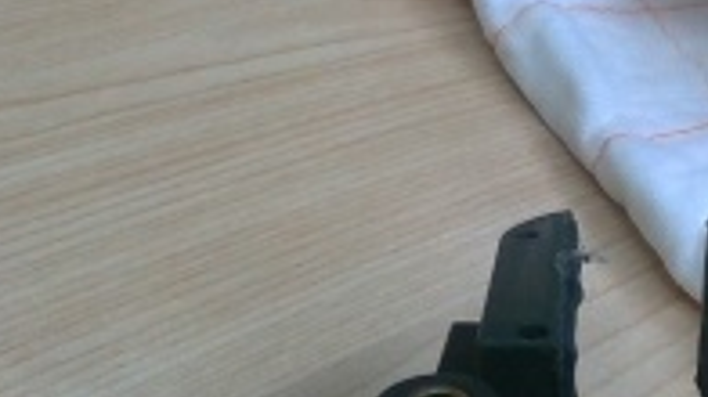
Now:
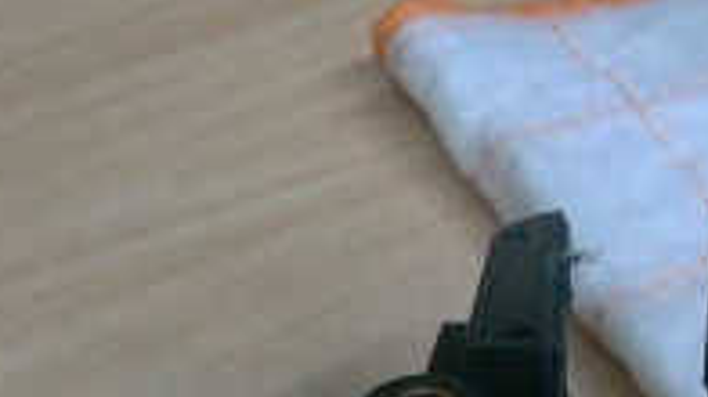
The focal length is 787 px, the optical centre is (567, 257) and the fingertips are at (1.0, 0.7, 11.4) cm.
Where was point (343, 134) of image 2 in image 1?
[380, 8]
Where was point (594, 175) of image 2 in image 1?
[614, 48]
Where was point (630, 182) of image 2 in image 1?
[645, 59]
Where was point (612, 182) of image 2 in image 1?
[629, 56]
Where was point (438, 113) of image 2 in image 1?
out of view
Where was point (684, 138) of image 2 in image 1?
[692, 39]
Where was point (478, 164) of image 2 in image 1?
[508, 33]
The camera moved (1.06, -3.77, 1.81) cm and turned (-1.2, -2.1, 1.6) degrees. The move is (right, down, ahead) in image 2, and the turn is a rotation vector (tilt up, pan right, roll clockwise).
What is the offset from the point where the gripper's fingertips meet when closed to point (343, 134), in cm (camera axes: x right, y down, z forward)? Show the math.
Match in image 1: (380, 8)
Lens distortion: small
Without the rotation = (380, 8) rotated by (1.2, 2.1, -1.6) degrees = (402, -3)
Shift in y = -3 − 134 = -137 px
Pixels from centre = -3 − 257 = -260 px
Depth = (focal length × move down − pixels from centre × move ahead) / shift = (787 × (-3.77) − (-260) × 1.81) / (-137) = (-2966.99 − (-470.6)) / (-137) = -2496.39 / (-137) = 18.2 cm
Right of the camera = (x − centre x) × depth / focal length = (343 − 567) × 18.2 / 787 = -5.2 cm
Down from the camera = (y − centre y) × depth / focal length = (134 − 257) × 18.2 / 787 = -2.8 cm
From the fingertips = (right, down, depth) − fingertips = (-5.2, -2.8, 18.2) − (1.0, 0.7, 11.4) = (-6.2, -3.5, 6.8) cm
Between the fingers? no
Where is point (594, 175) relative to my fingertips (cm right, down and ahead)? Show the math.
Match in image 1: (614, 48)
Lens distortion: small
Without the rotation = (614, 48) rotated by (1.2, 2.1, -1.6) degrees = (637, 28)
Shift in y = 28 − 175 = -147 px
Pixels from centre = 28 − 257 = -229 px
Depth = (focal length × move down − pixels from centre × move ahead) / shift = (787 × (-3.77) − (-229) × 1.81) / (-147) = (-2966.99 − (-414.49)) / (-147) = -2552.5 / (-147) = 17.4 cm
Right of the camera = (x − centre x) × depth / focal length = (594 − 567) × 17.4 / 787 = 0.6 cm
Down from the camera = (y − centre y) × depth / focal length = (175 − 257) × 17.4 / 787 = -1.8 cm
From the fingertips = (right, down, depth) − fingertips = (0.6, -1.8, 17.4) − (1.0, 0.7, 11.4) = (-0.4, -2.5, 6.0) cm
Between the fingers? no
